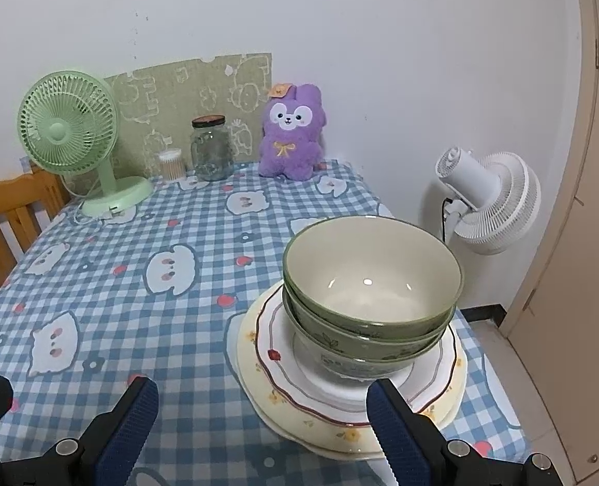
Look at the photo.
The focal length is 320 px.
What distance is the spot at (123, 69) from the camera at in cm? A rough figure will do. Format: JSON -> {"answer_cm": 57}
Need to know if the spot at (299, 268) is further from the camera than the spot at (424, 428). Format: JSON -> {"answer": true}
Say whether the spot at (496, 297) is located less than 200cm from the camera that shot this. Format: JSON -> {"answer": true}
Depth reading at the spot at (173, 268) in cm? A rough figure will do. Format: JSON -> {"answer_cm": 42}
Let me check the distance from the spot at (411, 324) to the spot at (496, 297). I need it in cm. A rough figure will do. Format: JSON -> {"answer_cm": 139}
Give me the range from the camera to the spot at (411, 324). I need it in cm. A rough figure will do. Format: JSON -> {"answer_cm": 17}
Could you tell me how far apart the spot at (237, 146) and the spot at (299, 268) really are in cm? A rough figure will do. Format: JSON -> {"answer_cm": 59}
